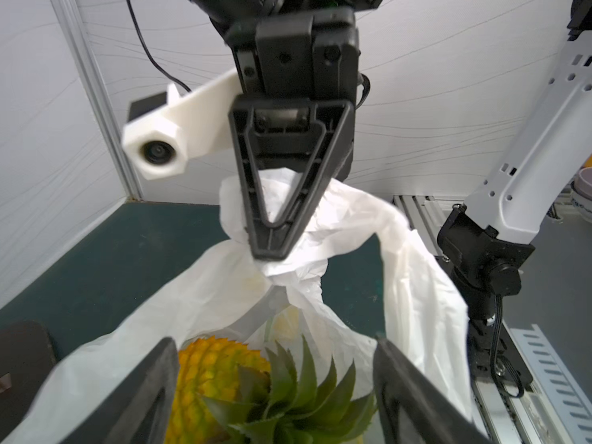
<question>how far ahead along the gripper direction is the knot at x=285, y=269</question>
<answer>The remaining forward travel before the fingers are even with the knot at x=285, y=269 is 3.1 centimeters.</answer>
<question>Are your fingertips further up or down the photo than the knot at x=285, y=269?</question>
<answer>In the photo, the fingertips appear further down.</answer>
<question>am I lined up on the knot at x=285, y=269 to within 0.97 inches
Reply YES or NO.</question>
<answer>YES</answer>
